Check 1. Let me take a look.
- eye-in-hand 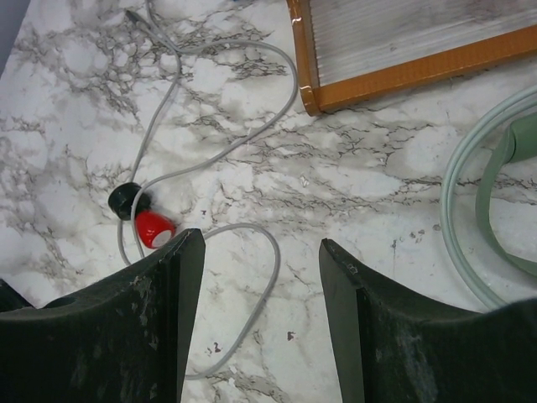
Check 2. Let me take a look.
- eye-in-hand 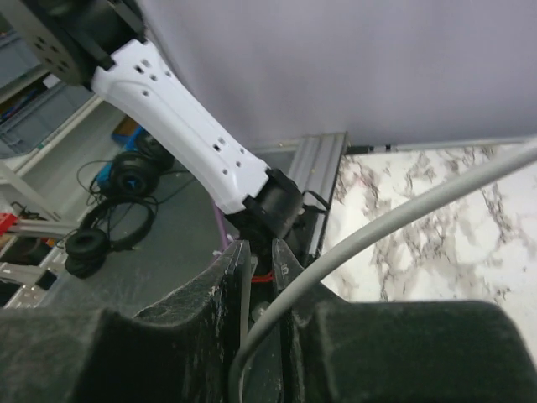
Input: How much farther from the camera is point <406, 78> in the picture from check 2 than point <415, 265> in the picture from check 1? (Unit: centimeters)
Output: 25.7
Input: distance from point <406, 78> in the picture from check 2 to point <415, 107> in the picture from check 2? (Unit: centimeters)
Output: 5.7
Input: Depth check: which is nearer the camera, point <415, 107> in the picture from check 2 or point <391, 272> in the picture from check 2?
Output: point <391, 272> in the picture from check 2
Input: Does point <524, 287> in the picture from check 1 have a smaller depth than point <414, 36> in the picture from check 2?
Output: Yes
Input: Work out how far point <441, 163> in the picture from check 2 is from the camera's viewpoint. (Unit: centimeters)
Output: 51.0
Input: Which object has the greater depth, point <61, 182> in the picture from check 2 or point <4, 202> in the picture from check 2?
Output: point <61, 182> in the picture from check 2
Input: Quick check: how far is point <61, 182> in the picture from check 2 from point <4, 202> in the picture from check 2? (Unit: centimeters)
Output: 46.9
